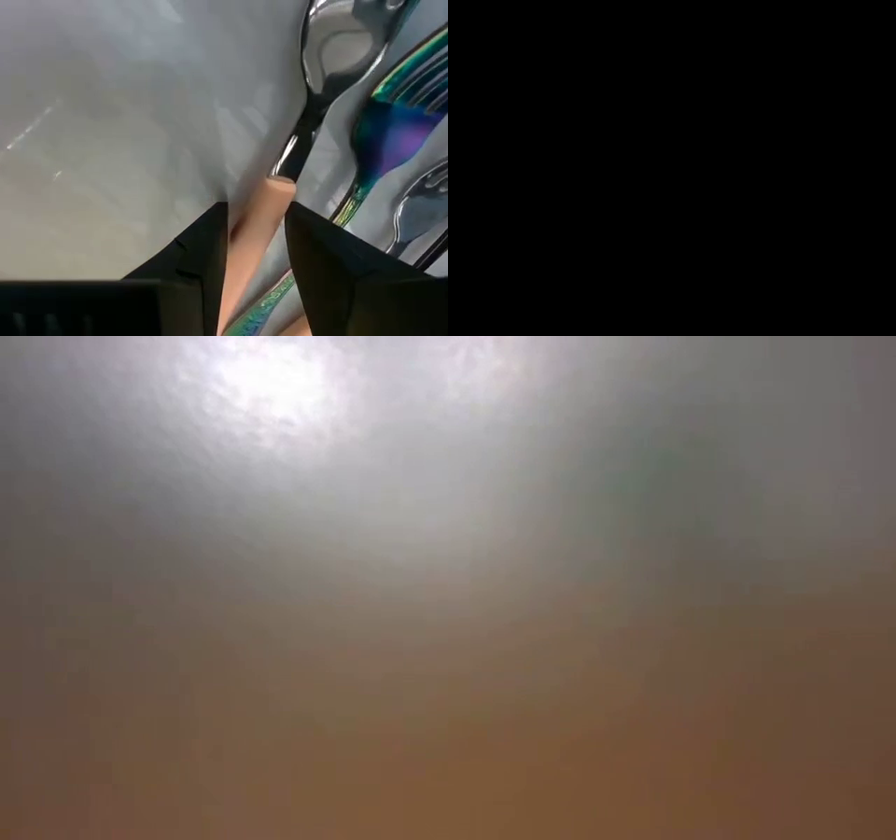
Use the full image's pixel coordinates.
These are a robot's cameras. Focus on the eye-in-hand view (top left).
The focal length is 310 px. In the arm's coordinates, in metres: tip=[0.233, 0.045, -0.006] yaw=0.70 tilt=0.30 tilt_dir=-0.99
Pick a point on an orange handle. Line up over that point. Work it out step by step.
Orange handle: pixel (254, 234)
Going straight down, the gripper lands at: (263, 220)
Error right in the image ≈ -0.003 m
Error up in the image ≈ -0.007 m
Image right, in the arm's axes = (cos(yaw), sin(yaw)) = (cos(0.70), sin(0.70)) = (0.765, 0.644)
Image up, in the arm's axes = (-sin(yaw), cos(yaw)) = (-0.644, 0.765)
Move = error right × image right + error up × image up = -0.003 × (0.765, 0.644) + (-0.007) × (-0.644, 0.765) = (0.002, -0.007) m
Goal = tip + move = (0.233, 0.045) + (0.002, -0.007) = (0.235, 0.038) m
Distance to move = √(0.002² + (-0.007)²) = 0.007 m
Lined up before moving (within 0.02 m)? 0.007 < 0.02, so yes
